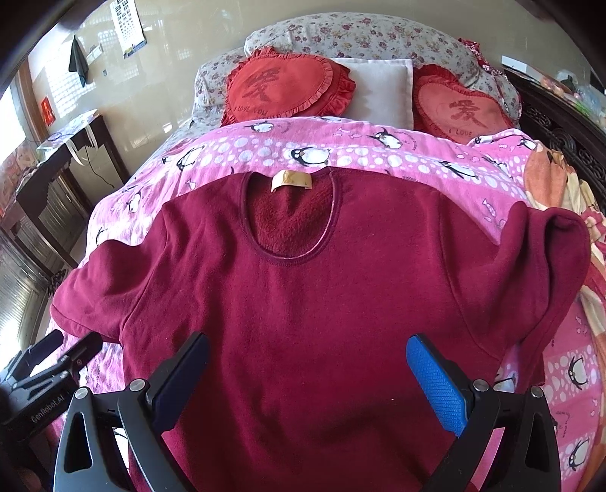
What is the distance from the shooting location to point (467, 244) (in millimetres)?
176

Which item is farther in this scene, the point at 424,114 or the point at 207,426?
the point at 424,114

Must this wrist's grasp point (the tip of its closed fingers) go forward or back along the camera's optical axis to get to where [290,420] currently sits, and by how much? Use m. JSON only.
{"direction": "forward", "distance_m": 0.019}

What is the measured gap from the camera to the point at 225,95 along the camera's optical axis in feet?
2.11

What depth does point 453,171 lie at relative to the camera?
22.3 centimetres

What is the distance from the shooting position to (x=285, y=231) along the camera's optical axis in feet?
0.71

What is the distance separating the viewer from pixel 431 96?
515 mm

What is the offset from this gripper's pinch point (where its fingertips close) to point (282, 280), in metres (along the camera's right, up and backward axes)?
(-0.021, 0.026, -0.081)

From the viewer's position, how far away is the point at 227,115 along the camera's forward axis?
2.046 ft

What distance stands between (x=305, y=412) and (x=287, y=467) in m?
0.05

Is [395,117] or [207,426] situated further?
[395,117]

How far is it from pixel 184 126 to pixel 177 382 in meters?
1.00

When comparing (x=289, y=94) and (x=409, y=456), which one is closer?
(x=409, y=456)

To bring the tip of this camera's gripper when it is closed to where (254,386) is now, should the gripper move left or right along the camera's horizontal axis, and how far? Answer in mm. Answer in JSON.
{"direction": "left", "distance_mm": 42}

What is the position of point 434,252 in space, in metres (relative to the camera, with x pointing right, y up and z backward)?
(0.106, 0.014, -0.170)

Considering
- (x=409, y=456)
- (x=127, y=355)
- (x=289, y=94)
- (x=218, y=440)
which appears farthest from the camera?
(x=289, y=94)

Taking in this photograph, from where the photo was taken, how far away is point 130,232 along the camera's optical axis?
0.28 meters

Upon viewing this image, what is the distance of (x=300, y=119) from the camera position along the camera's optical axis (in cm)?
32.6

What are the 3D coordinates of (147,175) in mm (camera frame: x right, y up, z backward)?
(-361, 217, -418)

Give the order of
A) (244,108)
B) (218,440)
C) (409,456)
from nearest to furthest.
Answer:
(409,456) → (218,440) → (244,108)

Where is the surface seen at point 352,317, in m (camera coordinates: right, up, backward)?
(0.038, -0.039, -0.185)

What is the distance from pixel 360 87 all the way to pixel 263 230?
1.886 feet

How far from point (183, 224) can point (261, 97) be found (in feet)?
1.66

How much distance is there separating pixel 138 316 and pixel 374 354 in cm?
22.8

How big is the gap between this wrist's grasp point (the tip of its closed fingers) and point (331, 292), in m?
0.07

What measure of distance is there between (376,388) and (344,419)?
33 millimetres

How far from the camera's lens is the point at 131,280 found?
224 mm
